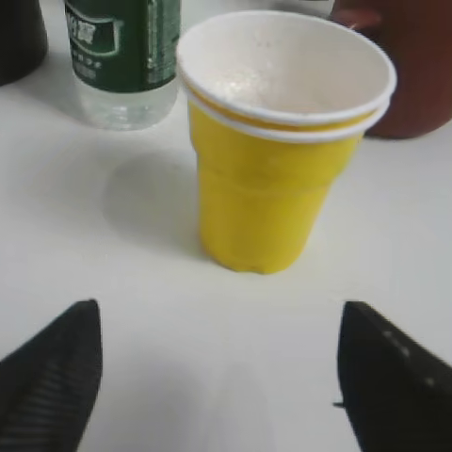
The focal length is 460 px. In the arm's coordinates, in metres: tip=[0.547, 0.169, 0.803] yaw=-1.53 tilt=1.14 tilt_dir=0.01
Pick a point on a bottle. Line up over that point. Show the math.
Bottle: at (123, 40)
Going straight down, the gripper lands at: (205, 409)
Offset right in the picture: about -0.046 m
Offset up in the picture: about 0.152 m
Picture right, in the arm's axes = (cos(yaw), sin(yaw)) = (cos(-1.53), sin(-1.53)) = (0.041, -0.999)
Picture up, in the arm's axes = (-sin(yaw), cos(yaw)) = (0.999, 0.041)
Move = offset right * picture right + offset up * picture up = -0.046 * (0.041, -0.999) + 0.152 * (0.999, 0.041) = (0.150, 0.052) m
Target = tip + move = (0.547, 0.169) + (0.150, 0.052) = (0.697, 0.221) m
Length of the move = sqrt(0.150^2 + 0.052^2) = 0.159 m
Already lined up (within 0.02 m)? 0.159 >= 0.02, so no
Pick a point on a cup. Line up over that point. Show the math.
Cup: at (315, 87)
Going straight down, the gripper lands at: (205, 409)
Offset right in the picture: about 0.035 m
Offset up in the picture: about 0.100 m
Picture right, in the arm's axes = (cos(yaw), sin(yaw)) = (cos(-1.53), sin(-1.53)) = (0.041, -0.999)
Picture up, in the arm's axes = (-sin(yaw), cos(yaw)) = (0.999, 0.041)
Move = offset right * picture right + offset up * picture up = 0.035 * (0.041, -0.999) + 0.100 * (0.999, 0.041) = (0.101, -0.031) m
Target = tip + move = (0.547, 0.169) + (0.101, -0.031) = (0.648, 0.138) m
Length of the move = sqrt(0.101^2 + (-0.031)^2) = 0.106 m
Already lined up (within 0.02 m)? 0.106 >= 0.02, so no
